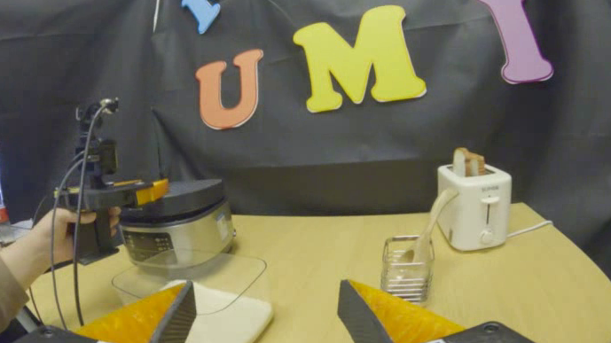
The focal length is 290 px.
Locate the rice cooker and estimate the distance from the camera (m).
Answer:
(180, 225), 0.519 m

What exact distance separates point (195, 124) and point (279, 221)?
21.64 inches

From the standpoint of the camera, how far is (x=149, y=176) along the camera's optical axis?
3.836ft

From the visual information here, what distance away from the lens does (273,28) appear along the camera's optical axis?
0.878 metres

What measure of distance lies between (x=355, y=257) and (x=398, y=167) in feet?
1.101

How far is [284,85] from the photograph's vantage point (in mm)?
896

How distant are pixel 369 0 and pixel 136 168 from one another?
3.789 feet

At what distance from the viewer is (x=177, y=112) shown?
1.105m

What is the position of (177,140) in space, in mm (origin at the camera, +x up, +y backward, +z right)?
(152, -1126, -522)

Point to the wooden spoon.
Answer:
(432, 221)

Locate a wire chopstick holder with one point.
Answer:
(405, 269)

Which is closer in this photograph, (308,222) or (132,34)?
(308,222)

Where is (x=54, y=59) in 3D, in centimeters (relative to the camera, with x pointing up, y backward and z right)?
(63.2, -90.2, -114.7)

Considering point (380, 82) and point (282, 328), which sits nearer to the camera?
point (282, 328)

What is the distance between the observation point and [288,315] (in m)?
0.400

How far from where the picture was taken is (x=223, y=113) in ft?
3.334

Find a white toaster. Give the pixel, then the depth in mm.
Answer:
[477,206], 494 mm

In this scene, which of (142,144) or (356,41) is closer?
(356,41)

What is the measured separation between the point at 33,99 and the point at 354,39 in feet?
4.499

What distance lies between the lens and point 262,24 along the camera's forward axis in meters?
0.896

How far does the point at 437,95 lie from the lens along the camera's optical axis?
71.2 cm
